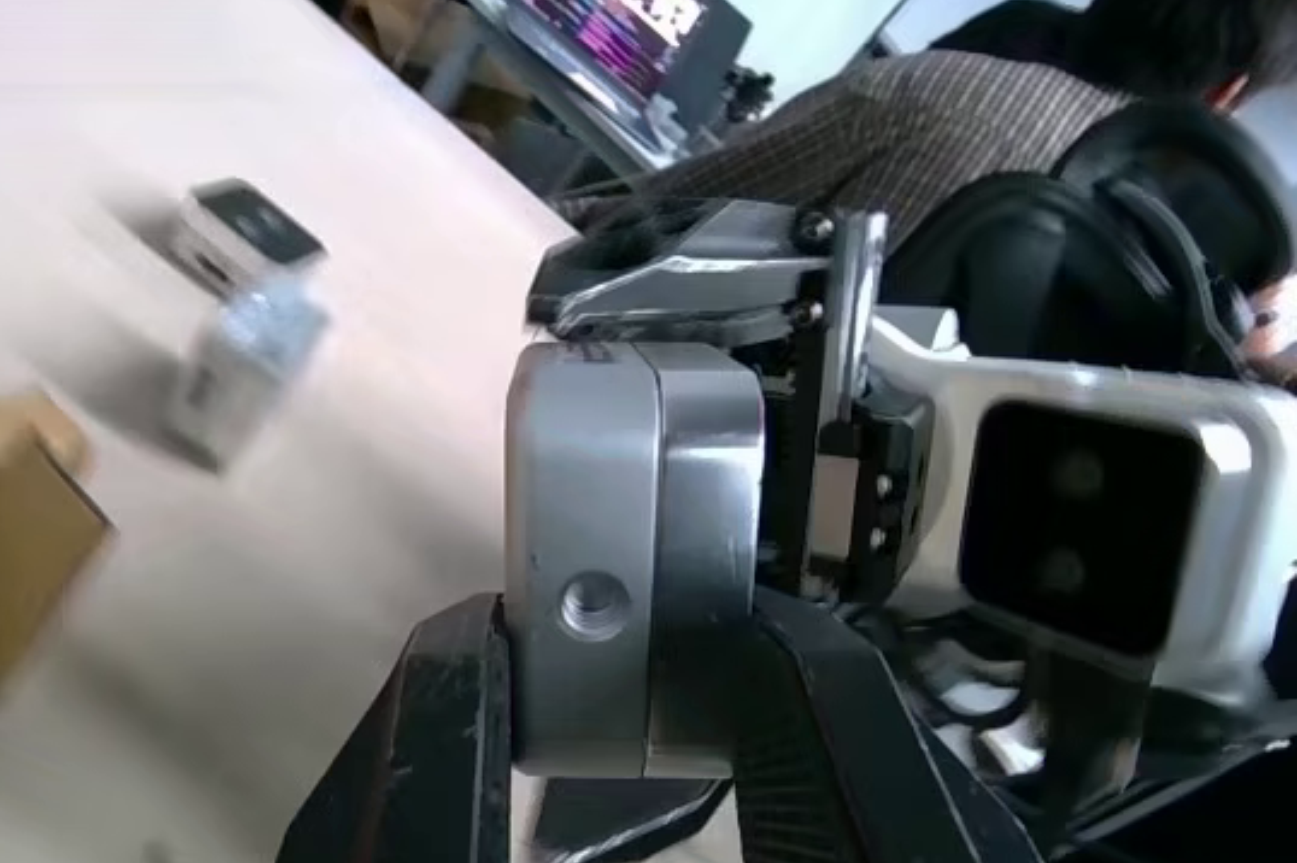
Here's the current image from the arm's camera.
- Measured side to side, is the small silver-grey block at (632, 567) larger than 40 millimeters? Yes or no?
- no
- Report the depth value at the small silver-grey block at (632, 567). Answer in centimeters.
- 9.1 centimeters
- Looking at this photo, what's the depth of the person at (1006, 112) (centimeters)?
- 85.2 centimeters
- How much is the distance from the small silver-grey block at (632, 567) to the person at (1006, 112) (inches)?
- 37.7 inches
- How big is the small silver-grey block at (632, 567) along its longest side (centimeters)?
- 4.5 centimeters
